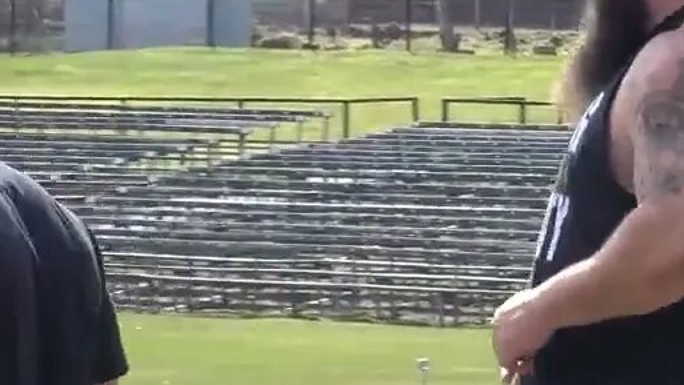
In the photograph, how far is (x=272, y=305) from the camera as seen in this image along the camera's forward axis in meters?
28.1

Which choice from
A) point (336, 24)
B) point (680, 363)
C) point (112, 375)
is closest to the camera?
point (680, 363)

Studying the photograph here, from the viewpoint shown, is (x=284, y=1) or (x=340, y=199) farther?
(x=284, y=1)

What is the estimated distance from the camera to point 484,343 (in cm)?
2482

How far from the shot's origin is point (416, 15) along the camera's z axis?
6479 cm

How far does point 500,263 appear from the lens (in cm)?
2856

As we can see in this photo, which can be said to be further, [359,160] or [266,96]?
[266,96]

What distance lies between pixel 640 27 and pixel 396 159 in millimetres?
31533

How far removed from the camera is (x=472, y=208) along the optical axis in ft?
103

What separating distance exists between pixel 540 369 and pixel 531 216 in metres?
26.5

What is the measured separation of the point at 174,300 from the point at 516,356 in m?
24.5

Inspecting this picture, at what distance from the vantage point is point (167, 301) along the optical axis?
28411 millimetres

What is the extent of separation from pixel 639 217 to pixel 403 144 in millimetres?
34001

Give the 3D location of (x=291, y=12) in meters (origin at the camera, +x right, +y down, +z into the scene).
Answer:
(-1.27, -4.52, 65.10)

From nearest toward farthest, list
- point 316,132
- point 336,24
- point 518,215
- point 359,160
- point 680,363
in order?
point 680,363
point 518,215
point 359,160
point 316,132
point 336,24

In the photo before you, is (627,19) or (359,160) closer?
(627,19)

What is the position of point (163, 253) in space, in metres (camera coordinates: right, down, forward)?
(-2.07, 0.71, 30.12)

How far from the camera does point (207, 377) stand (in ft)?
71.3

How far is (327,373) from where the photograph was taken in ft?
72.6

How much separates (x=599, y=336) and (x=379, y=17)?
194ft

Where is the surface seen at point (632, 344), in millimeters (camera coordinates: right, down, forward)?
(459, 240, 4108)

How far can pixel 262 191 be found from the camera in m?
34.3

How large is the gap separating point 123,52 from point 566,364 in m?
54.8
